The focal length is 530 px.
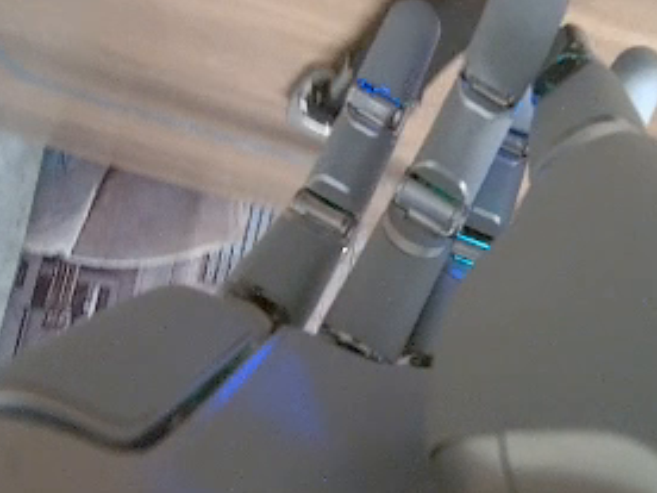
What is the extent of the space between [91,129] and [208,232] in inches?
7.74

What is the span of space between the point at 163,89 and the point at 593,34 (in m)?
0.287

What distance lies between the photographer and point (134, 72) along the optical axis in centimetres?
36.5

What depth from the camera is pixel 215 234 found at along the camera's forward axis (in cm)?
72.0

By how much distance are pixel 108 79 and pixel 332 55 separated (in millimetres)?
205

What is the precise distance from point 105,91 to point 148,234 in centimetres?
31.3

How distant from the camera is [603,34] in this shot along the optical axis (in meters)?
0.162

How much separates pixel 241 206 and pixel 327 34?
50.2 cm

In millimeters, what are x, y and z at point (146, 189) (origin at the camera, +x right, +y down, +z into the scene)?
(-211, -65, 724)

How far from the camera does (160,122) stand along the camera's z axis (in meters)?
0.462

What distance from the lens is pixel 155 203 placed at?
723 millimetres

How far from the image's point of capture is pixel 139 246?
0.718 meters

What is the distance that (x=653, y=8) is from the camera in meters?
0.144

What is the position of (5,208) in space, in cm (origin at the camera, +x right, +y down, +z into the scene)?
(-41.2, -4.7, 83.2)

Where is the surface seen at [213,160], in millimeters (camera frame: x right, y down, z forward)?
(-98, -73, 528)

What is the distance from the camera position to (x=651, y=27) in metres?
0.150

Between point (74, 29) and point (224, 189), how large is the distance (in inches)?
12.88

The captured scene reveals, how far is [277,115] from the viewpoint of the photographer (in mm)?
354
